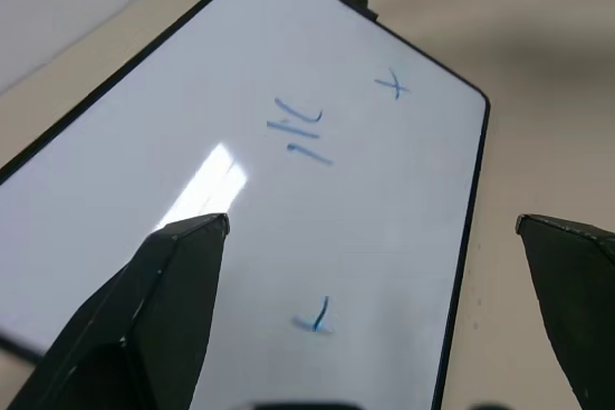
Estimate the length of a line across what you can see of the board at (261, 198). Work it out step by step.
Actual size ~ 22.5 cm
Edges: (17, 158), (468, 233)
Size in pixels = sqrt((468 - 17)**2 + (233 - 158)**2) = 457 px
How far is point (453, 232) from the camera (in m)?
0.255
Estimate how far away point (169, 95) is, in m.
0.224
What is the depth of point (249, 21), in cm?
27.8
